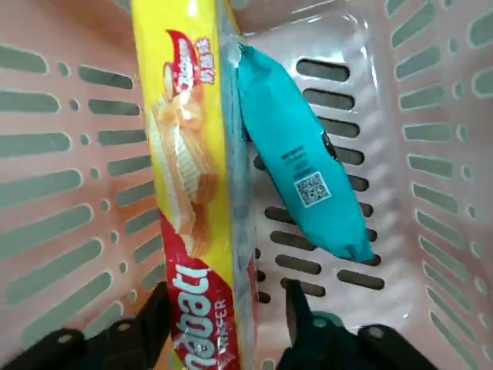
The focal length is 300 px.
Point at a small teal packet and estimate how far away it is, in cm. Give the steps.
Position in the image: (304, 173)
Edge pixels: (241, 44), (350, 259)
Size in pixels = √((350 - 241)² + (259 - 44)²) = 241 px
Actual size ≈ 12.4 cm
Distance = focal length × actual size / size in pixels = 300 × 12.4 / 241 = 15.4 cm
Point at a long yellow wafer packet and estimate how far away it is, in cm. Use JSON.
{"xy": [192, 193], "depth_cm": 11.4}
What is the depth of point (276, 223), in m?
0.212
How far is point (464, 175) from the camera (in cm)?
12.5
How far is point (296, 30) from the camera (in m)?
0.186
